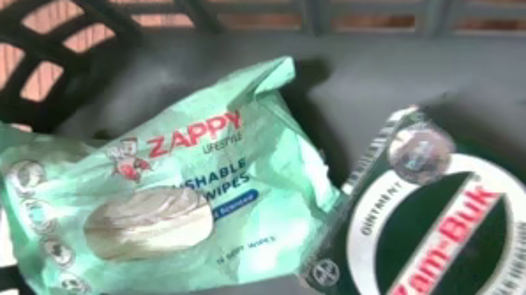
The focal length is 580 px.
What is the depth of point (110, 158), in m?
0.186
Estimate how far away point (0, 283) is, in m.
0.215
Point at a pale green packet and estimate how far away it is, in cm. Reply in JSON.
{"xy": [186, 207], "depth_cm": 18.6}
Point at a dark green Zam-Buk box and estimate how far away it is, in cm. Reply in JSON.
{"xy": [458, 237], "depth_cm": 16.8}
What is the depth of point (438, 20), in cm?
16.8
